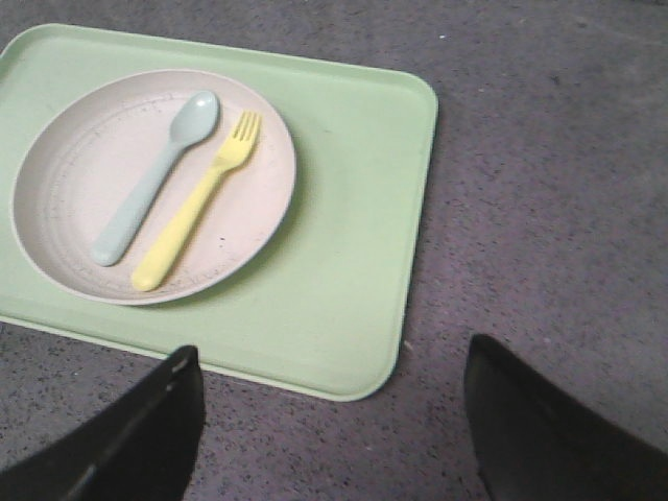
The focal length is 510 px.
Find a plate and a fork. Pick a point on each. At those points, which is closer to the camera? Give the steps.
Plate: pixel (81, 166), depth ≈ 39.4 cm
Fork: pixel (149, 273), depth ≈ 34.5 cm
Compare the depths: 34.5 < 39.4
Answer: fork
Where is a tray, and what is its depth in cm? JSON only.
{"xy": [307, 320], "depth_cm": 33.5}
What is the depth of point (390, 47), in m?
0.454
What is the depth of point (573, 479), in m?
0.068
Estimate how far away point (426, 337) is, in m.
0.329
